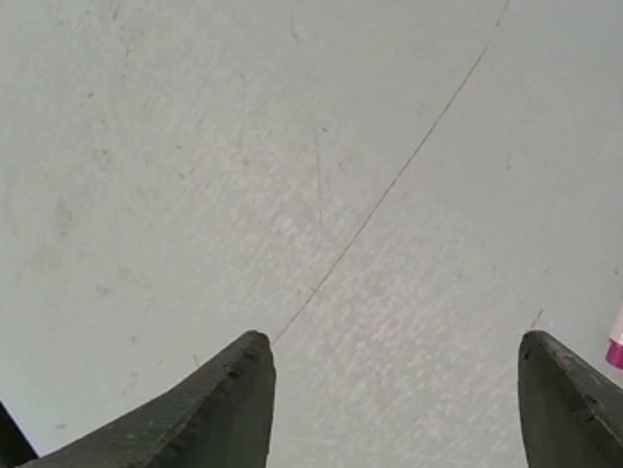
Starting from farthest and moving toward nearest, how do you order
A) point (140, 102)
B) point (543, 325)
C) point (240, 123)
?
point (140, 102) > point (240, 123) > point (543, 325)

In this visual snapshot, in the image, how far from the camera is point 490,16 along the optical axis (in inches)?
9.27

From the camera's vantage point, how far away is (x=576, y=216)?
22.5 centimetres

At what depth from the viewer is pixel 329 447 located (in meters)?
0.283

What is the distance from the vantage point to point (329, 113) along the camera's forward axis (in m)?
0.271

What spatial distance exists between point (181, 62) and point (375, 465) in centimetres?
17.3

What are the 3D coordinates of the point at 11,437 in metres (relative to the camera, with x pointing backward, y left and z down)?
(-0.390, 0.149, 0.102)

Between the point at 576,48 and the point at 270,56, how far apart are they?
11.3cm

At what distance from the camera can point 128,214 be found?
330 millimetres

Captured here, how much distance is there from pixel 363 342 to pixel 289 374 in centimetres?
3.6

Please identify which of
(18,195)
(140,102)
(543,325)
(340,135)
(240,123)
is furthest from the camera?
(18,195)

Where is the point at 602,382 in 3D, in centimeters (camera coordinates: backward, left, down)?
(-10.7, -4.3, 2.2)

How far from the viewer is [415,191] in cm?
25.5

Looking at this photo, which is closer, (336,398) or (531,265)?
(531,265)

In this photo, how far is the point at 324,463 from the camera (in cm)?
28.5

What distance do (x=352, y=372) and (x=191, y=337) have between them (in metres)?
0.077

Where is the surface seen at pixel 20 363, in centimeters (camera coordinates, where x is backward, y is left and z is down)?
(-38.0, 14.0, 6.3)

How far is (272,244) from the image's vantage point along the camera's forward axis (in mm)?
290

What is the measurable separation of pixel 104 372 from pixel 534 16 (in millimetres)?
238

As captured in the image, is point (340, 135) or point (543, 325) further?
point (340, 135)

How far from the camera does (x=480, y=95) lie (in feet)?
0.785

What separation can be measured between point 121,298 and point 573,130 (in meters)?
0.206
